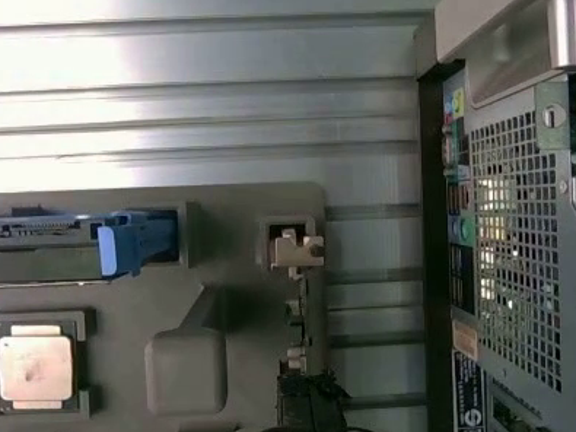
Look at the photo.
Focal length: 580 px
### Which one's nearer, point column 120, row 116 or point column 535, row 423?
Point column 535, row 423 is nearer.

### How far into the scene is point column 250, row 148, counting from the camera?
It's 355 mm away.

### distance camera point column 445, row 380
345 mm.

